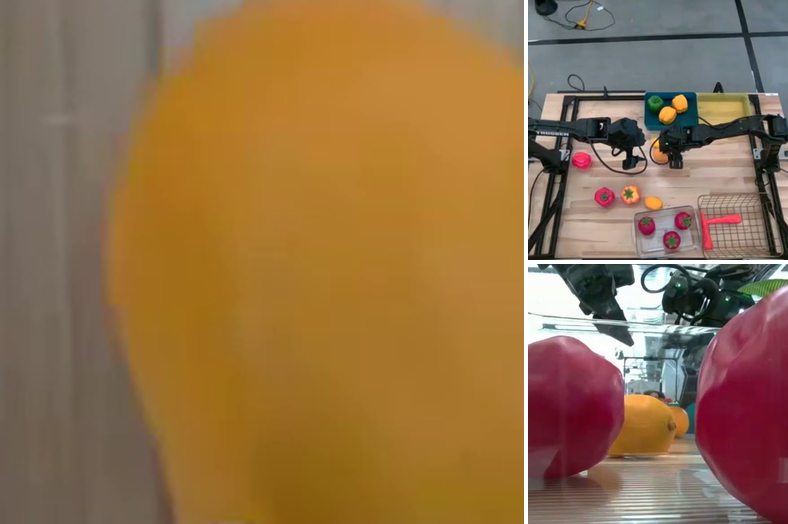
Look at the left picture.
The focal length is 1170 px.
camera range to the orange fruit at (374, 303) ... 0.12 m
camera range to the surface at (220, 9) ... 0.17 m
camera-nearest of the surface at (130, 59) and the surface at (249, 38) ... the surface at (249, 38)
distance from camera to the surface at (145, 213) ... 0.13 m
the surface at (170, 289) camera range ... 0.13 m
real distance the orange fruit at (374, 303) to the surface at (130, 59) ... 0.07 m
